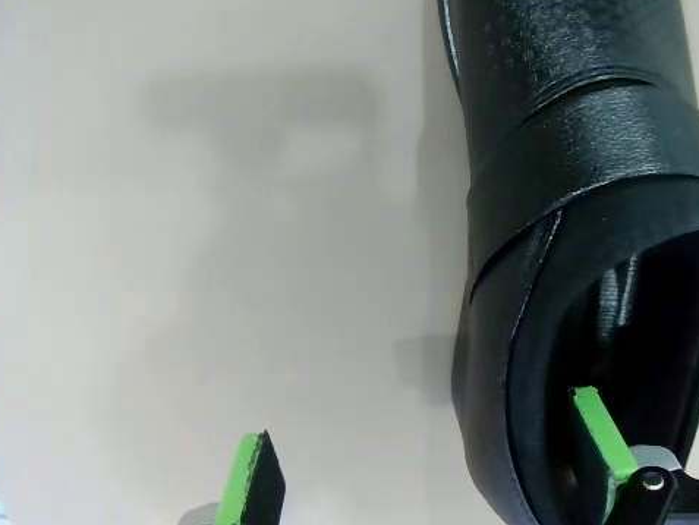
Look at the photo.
Input: How far away from the viewer does the spot at pixel <52, 505> sit? No need to be exact.
Output: 22 centimeters.
Input: Please tell me the depth of the shoe near <585, 129> as seen from the camera. No need to be exact.
Output: 11 centimeters.
Input: The spot at pixel <523, 57> and the spot at pixel <46, 269>: how much farther off is the second one? No need to be exact.
Output: 7 centimeters.
Input: Quick one: depth of the spot at pixel <323, 505>? No need to be exact.
Output: 23 centimeters.
Input: What's the depth of the spot at pixel <270, 455> in this frame? No need to be exact.
Output: 13 centimeters.
Input: Distance, the spot at pixel <46, 269> to the shoe near <585, 129>? No need to be exact.
Output: 19 centimeters.
Input: Would you say the spot at pixel <122, 250> lies more than 11 centimeters from where the camera is? Reply YES or NO.
Output: YES.
